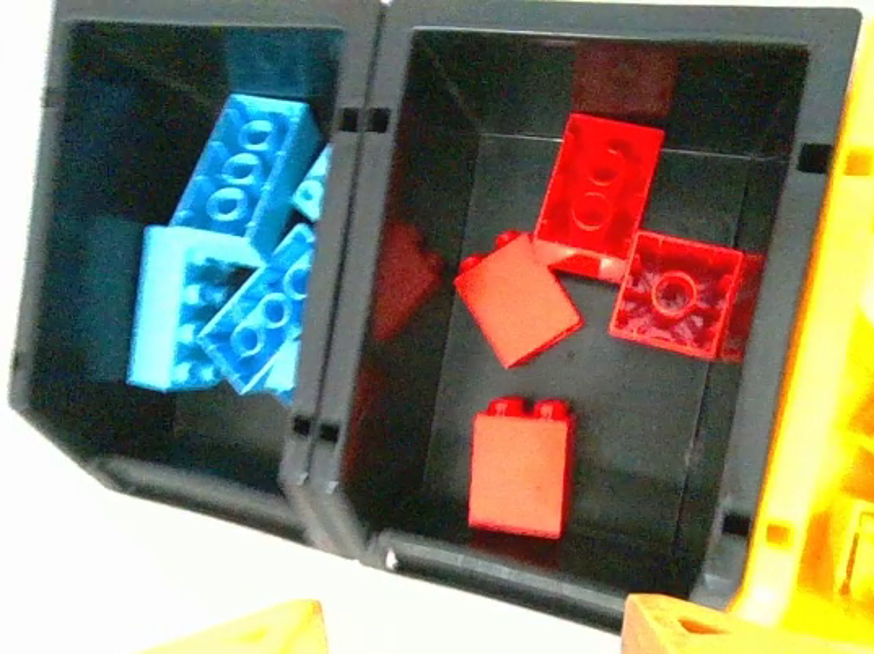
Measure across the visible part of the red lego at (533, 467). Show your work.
Physical span ≈ 3.3 cm
Edge pixels: (472, 463), (570, 470)
Span in the image = √((570 - 472)² + (470 - 463)²) = 98 px
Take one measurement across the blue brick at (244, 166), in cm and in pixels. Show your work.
Physical span ≈ 3.6 cm
Edge pixels: (206, 150), (294, 188)
Span in the image = √((294 - 206)² + (188 - 150)²) = 96 px
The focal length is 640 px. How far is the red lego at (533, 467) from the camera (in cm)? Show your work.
Distance = focal length · physical span / span in the image = 640 · 3.3 / 98 = 21.6 cm
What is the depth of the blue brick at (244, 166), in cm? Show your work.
Distance = focal length · physical span / span in the image = 640 · 3.6 / 96 = 24.0 cm
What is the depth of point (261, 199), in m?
0.234
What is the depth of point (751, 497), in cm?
15.4
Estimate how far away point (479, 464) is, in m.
0.219
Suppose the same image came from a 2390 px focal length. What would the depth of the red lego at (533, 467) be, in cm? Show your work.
Distance = focal length · physical span / span in the image = 2390 · 3.3 / 98 = 80.5 cm
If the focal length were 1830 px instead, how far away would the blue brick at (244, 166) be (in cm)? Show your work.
Distance = focal length · physical span / span in the image = 1830 · 3.6 / 96 = 68.6 cm
